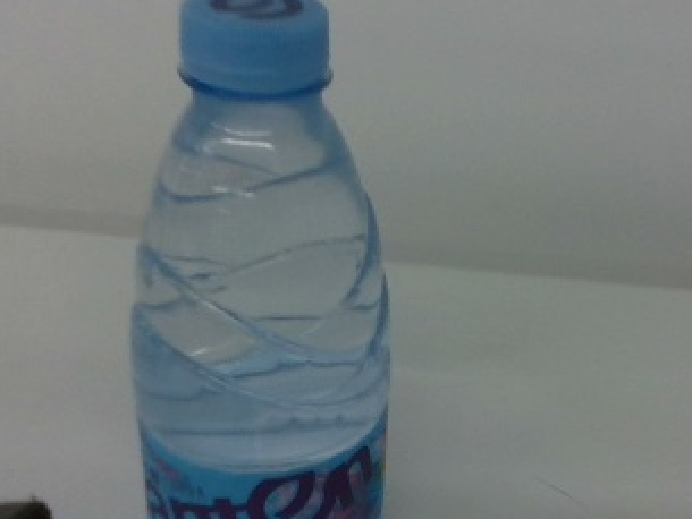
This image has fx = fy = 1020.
<question>Quick one: how much further out is point (663, 402) than point (243, 19) in centimeters? Digits only.</question>
<answer>17.4</answer>
<question>Is point (459, 121) more in the foreground than point (230, 295)? (yes/no)</question>
<answer>No.</answer>
<question>Estimate the distance from the camera to point (339, 182). [centimeters] Digits only.</question>
<answer>22.4</answer>
<question>Find the depth of point (536, 390). [centimeters] Digits only.</question>
<answer>37.6</answer>
